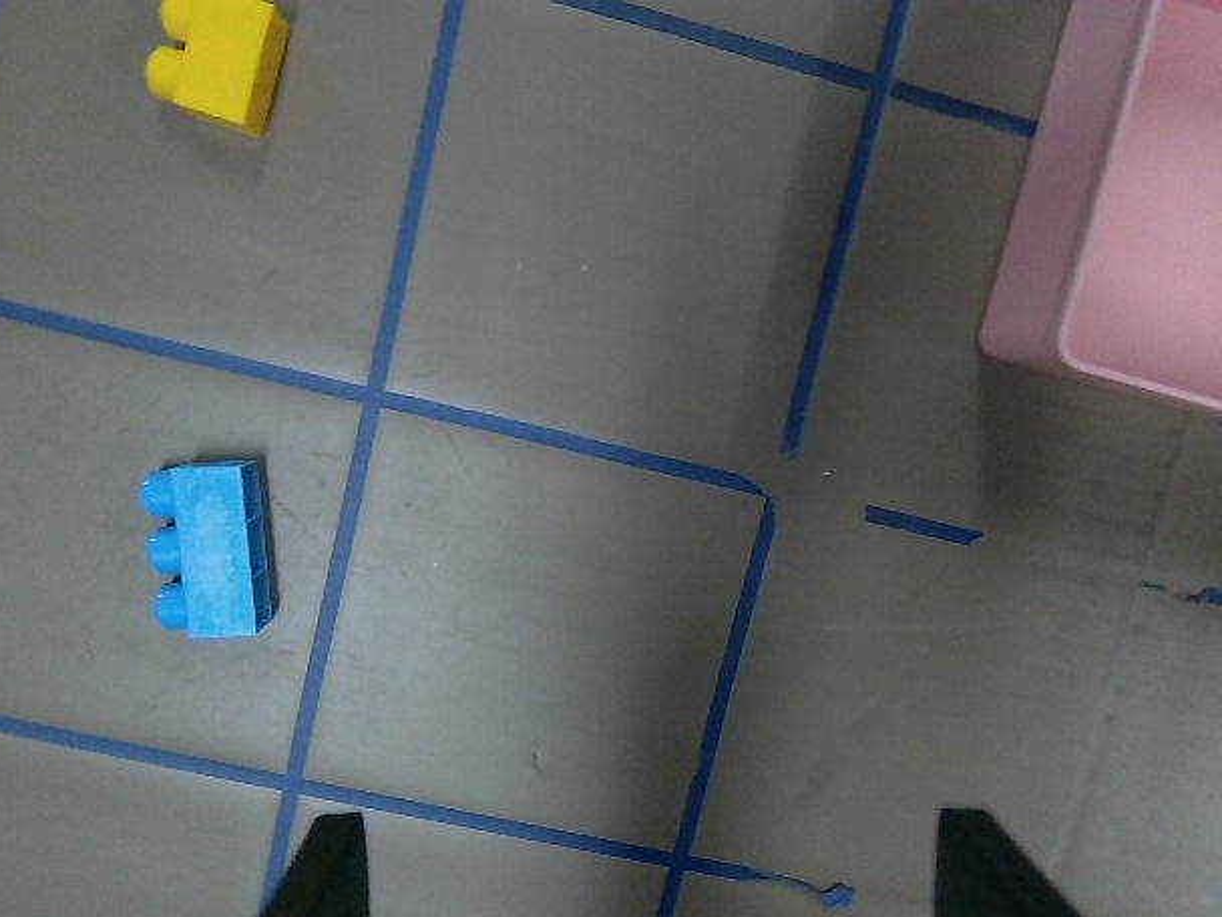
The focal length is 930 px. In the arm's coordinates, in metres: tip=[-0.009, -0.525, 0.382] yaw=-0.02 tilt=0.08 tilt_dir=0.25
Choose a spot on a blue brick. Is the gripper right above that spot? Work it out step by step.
Blue brick: at (210, 547)
Going straight down, the gripper lands at: (561, 524)
Gap right in the picture ≈ -0.192 m
Gap up in the picture ≈ -0.003 m
Picture right, in the arm's axes = (cos(yaw), sin(yaw)) = (cos(-0.02), sin(-0.02)) = (1.000, -0.020)
Picture up, in the arm's axes = (-sin(yaw), cos(yaw)) = (0.020, 1.000)
Move = gap right * picture right + gap up * picture up = -0.192 * (1.000, -0.020) + (-0.003) * (0.020, 1.000) = (-0.192, 0.001) m
New position = tip + move = (-0.009, -0.525) + (-0.192, 0.001) = (-0.201, -0.524) m
Distance to move = sqrt((-0.192)^2 + 0.001^2) = 0.192 m
Lined up (within 0.02 m)? 0.192 >= 0.02, so no
